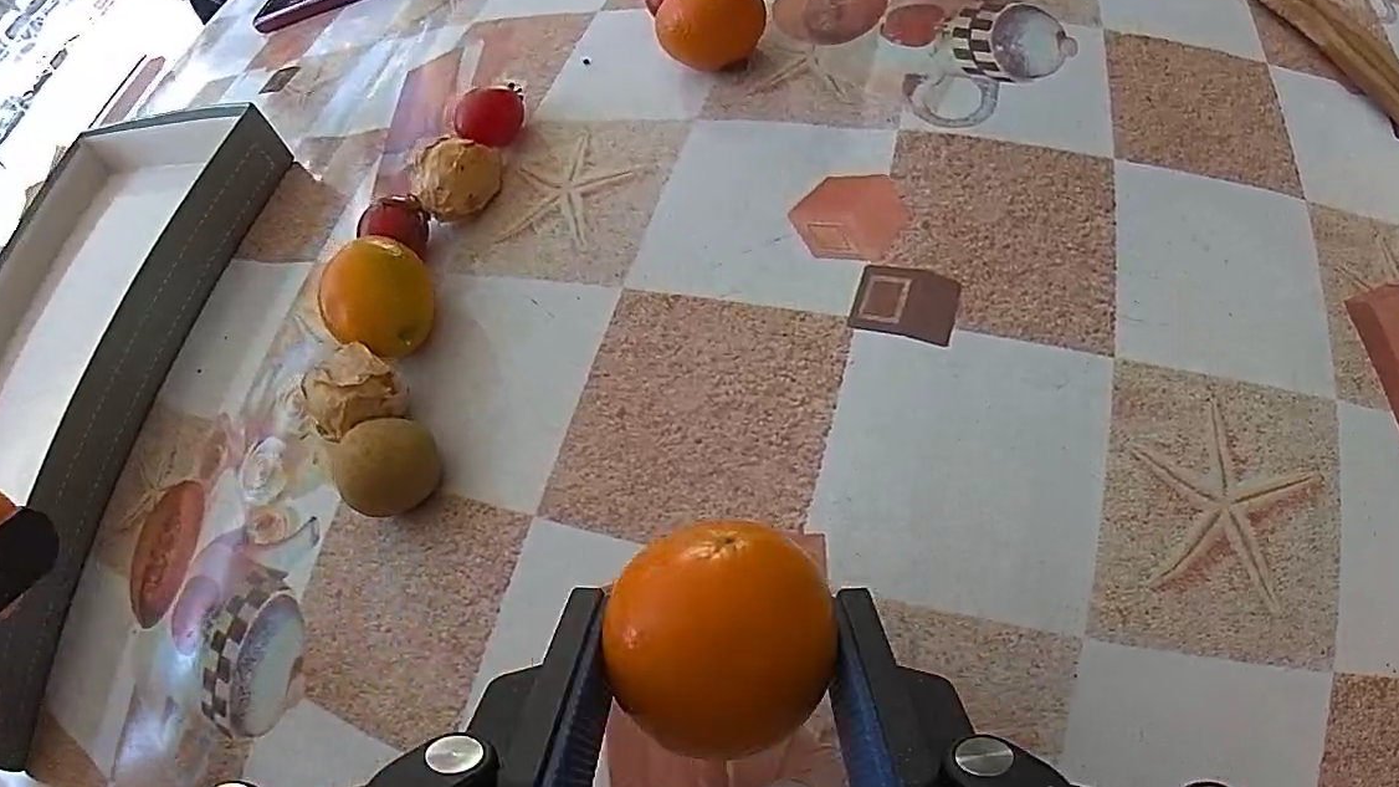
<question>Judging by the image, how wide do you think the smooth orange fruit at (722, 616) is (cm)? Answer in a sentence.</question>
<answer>The real width of the smooth orange fruit at (722, 616) is roughly 3.3 cm.</answer>
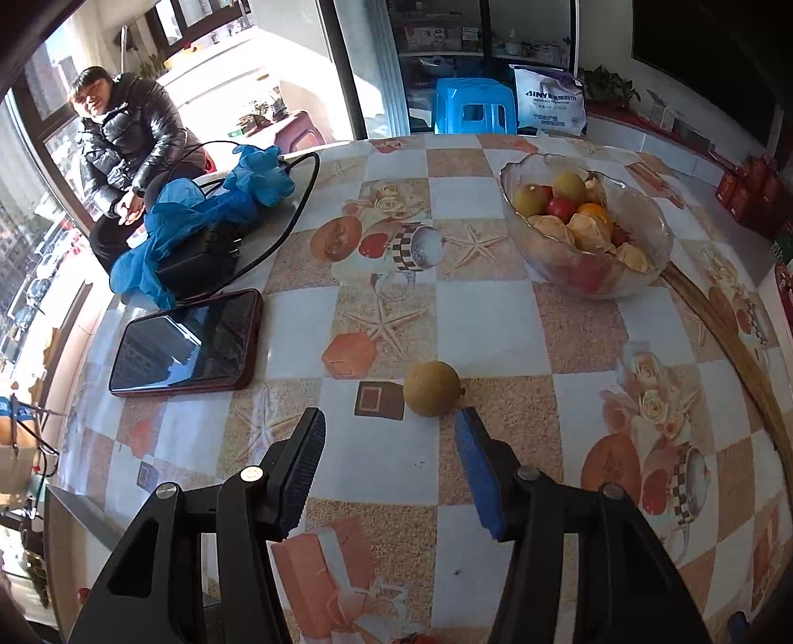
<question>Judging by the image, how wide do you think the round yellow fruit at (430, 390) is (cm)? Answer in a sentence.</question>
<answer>The real width of the round yellow fruit at (430, 390) is roughly 2.6 cm.</answer>
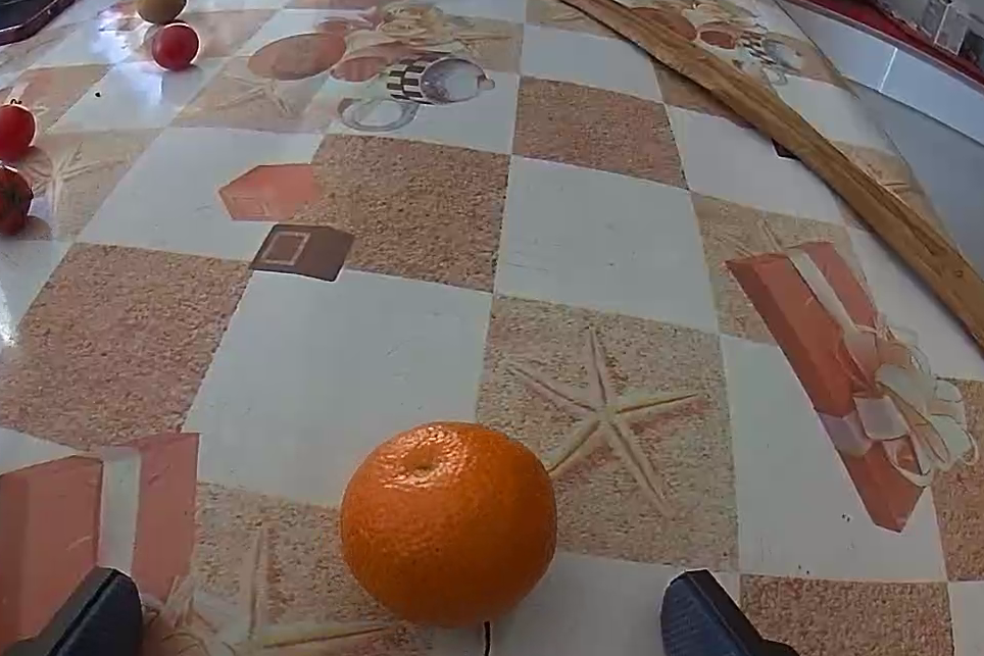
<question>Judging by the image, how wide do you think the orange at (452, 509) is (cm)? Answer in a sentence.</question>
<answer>The real width of the orange at (452, 509) is roughly 3.4 cm.</answer>
